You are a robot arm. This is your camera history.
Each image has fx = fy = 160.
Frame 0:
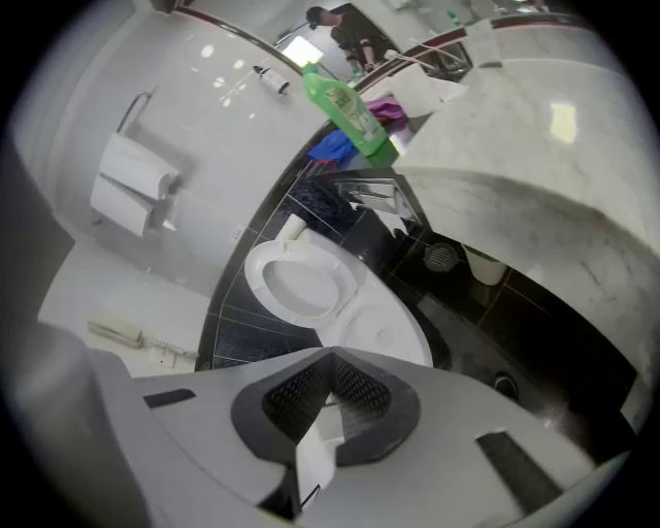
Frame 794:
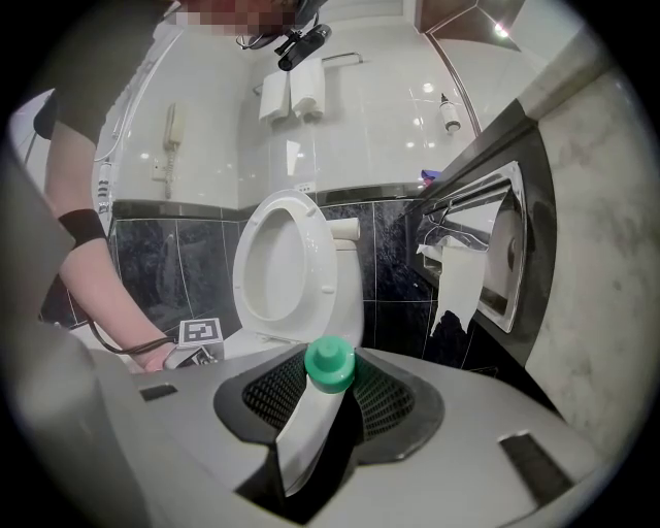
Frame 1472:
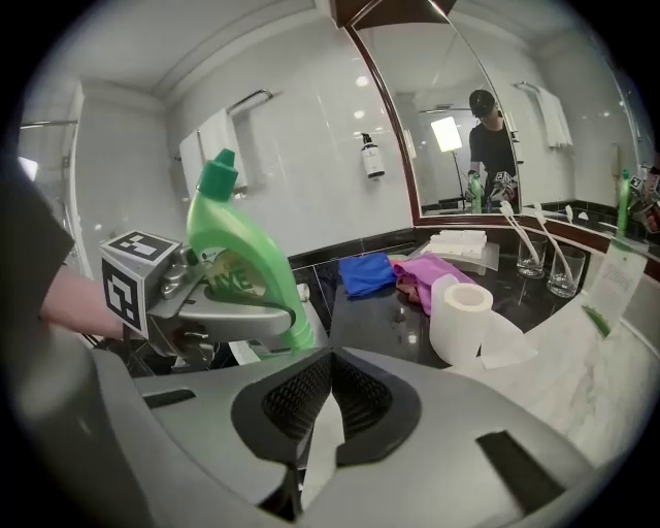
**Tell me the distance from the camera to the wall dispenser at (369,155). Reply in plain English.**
About 47.5 centimeters from the camera.

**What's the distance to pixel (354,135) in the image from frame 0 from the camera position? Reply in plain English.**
Roughly 26.9 centimeters from the viewpoint.

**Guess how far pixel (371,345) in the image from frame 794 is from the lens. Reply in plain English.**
Maybe 67.2 centimeters.

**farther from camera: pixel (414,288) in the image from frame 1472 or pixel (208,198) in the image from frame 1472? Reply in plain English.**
Pixel (414,288) in the image from frame 1472 is more distant.

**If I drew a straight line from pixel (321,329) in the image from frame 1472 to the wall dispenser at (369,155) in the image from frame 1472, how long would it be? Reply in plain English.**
That's roughly 81.5 centimeters.

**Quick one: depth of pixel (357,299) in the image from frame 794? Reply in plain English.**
Close to 51.1 centimeters.

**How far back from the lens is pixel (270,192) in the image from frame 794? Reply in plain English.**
Its depth is about 67.6 centimeters.

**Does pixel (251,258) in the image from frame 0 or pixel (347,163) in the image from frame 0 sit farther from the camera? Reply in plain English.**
Pixel (251,258) in the image from frame 0 is farther.

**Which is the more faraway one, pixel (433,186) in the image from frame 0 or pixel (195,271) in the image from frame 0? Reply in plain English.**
Pixel (195,271) in the image from frame 0, I'd say.

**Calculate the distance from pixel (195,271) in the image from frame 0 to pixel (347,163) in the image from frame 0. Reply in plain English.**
About 83.0 centimeters.

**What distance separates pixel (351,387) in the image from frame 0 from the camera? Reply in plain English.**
About 8.2 centimeters.

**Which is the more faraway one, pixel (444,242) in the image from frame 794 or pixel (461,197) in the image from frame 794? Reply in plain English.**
Pixel (444,242) in the image from frame 794 lies farther out.

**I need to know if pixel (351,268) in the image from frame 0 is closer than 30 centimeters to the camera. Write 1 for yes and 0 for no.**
0

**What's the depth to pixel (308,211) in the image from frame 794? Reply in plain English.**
That's 40.4 centimeters.

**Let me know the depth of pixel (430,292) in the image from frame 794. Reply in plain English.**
Pixel (430,292) in the image from frame 794 sits about 56.7 centimeters away.

